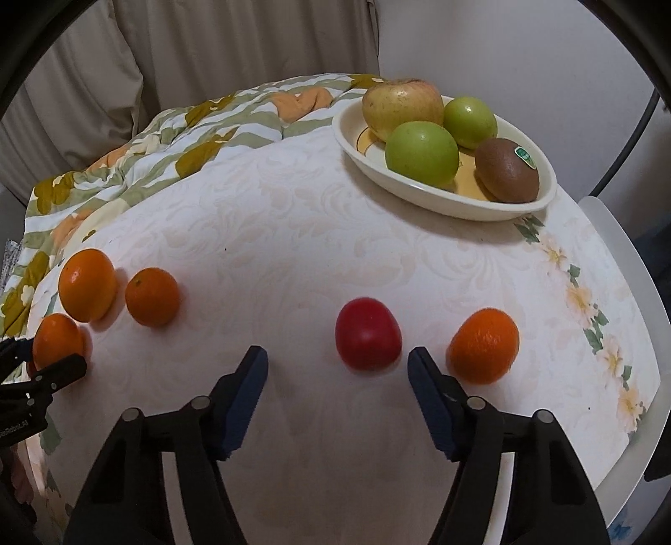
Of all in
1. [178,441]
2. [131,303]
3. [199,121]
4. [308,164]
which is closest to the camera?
[178,441]

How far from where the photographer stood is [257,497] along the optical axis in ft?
0.296

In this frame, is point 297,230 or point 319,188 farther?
point 319,188

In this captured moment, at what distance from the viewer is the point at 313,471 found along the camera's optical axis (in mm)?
98

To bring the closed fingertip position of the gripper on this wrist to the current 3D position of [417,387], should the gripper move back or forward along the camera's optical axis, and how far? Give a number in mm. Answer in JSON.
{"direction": "back", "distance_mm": 31}

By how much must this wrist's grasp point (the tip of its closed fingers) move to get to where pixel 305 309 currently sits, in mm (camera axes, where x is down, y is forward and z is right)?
(-24, 10, -18)

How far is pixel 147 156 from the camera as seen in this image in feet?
1.831

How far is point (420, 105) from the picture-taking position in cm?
15.1

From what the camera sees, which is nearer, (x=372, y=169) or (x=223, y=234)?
(x=372, y=169)

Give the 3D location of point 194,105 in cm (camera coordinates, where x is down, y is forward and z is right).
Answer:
(-90.3, 89.7, -70.2)

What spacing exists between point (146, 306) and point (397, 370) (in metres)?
0.141

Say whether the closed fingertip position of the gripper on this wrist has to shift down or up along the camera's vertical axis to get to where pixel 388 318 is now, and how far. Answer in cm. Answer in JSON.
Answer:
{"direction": "up", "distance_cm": 2.2}

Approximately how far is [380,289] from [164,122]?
3.733 feet

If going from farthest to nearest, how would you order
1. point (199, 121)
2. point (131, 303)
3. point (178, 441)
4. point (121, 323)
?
point (199, 121), point (121, 323), point (131, 303), point (178, 441)

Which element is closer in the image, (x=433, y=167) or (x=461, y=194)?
(x=433, y=167)

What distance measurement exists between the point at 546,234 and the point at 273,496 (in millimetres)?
257

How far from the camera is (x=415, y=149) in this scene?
141 millimetres

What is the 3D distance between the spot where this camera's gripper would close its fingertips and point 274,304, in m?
0.046

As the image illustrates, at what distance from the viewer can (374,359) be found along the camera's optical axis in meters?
0.106

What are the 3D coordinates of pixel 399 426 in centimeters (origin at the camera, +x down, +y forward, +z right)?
(6.6, 10.6, 3.0)

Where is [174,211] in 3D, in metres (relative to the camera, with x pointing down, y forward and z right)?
(-0.068, 0.193, -0.147)

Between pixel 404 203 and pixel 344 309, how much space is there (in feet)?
0.330

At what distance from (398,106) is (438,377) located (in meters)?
0.182

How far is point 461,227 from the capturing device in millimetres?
162

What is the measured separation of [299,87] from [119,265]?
38.16 inches

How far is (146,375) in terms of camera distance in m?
0.122

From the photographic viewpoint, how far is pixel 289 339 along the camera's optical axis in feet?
0.431
